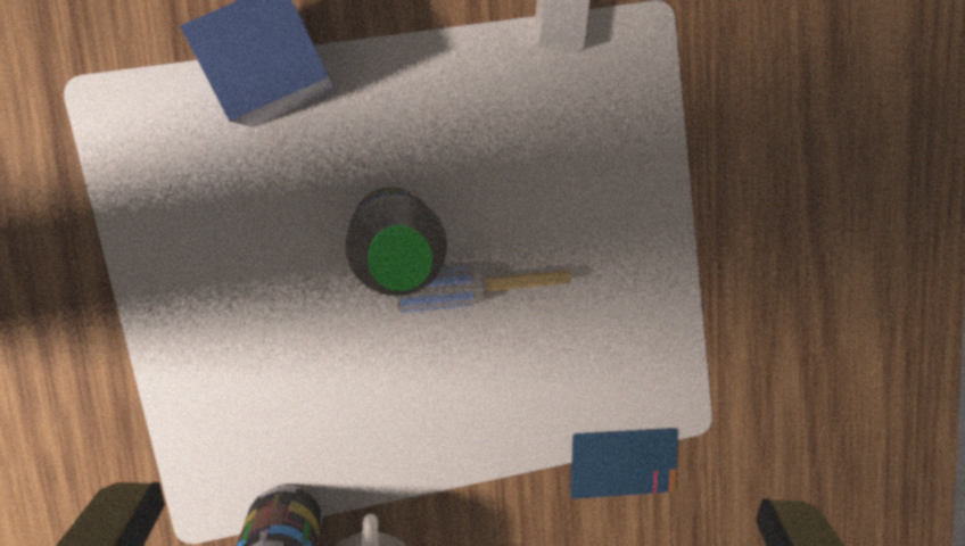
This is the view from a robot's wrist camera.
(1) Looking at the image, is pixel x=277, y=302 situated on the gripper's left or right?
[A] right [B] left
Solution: B
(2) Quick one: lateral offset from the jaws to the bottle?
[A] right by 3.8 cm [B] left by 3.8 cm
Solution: B
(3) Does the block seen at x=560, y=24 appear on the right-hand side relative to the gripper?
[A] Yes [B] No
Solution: A
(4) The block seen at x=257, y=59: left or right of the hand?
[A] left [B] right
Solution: A
